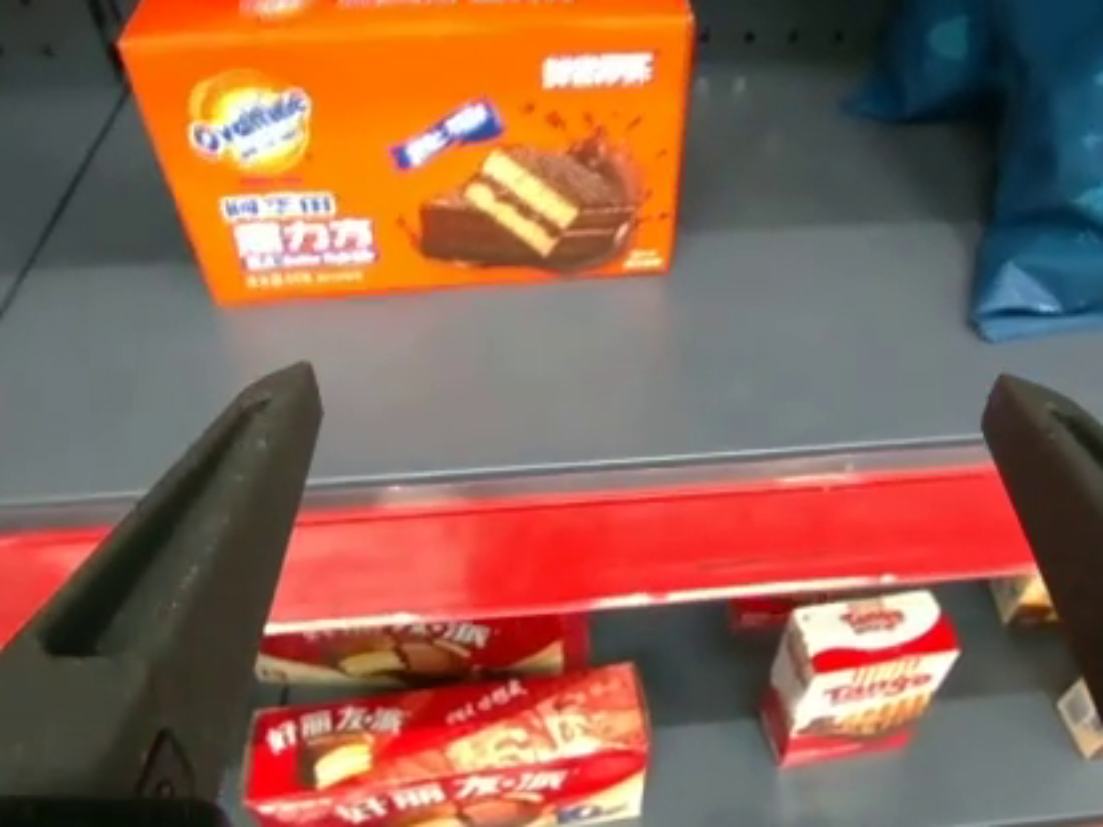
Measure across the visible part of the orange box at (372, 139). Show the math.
Real span ~ 17.8 cm
Edge pixels: (155, 146), (684, 129)
Span in pixels = sqrt((684 - 155)**2 + (146 - 129)**2) = 529 px
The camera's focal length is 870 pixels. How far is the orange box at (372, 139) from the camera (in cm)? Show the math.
Distance = focal length * real span / span in pixels = 870 * 17.8 / 529 = 29.3 cm
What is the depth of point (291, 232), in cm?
31.6
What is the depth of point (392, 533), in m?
0.27
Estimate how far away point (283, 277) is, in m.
0.33
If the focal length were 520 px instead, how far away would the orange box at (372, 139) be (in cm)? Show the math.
Distance = focal length * real span / span in pixels = 520 * 17.8 / 529 = 17.5 cm
